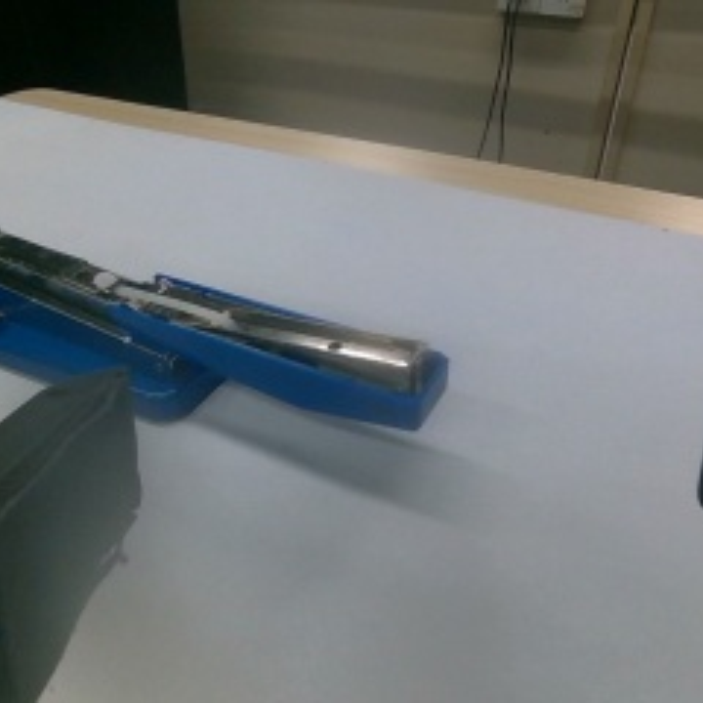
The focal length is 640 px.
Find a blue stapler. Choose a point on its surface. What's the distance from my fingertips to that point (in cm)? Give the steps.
Where the fingertips would meet: at (412, 387), depth ≈ 11.2 cm
Blue stapler: at (33, 309), depth ≈ 23.5 cm
Forward = object depth − fingertip depth = 23.5 − 11.2 = 12.3 cm
Right of the fingertips ≈ -13.0 cm
Down from the fingertips ≈ -2.2 cm
Total distance = √(forward² + right² + down²) = √(12.3² + (-13.0)² + (-2.2)²) = 18.0 cm
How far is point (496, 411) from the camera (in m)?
0.217
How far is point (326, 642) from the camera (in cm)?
15.3
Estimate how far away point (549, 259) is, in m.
0.298
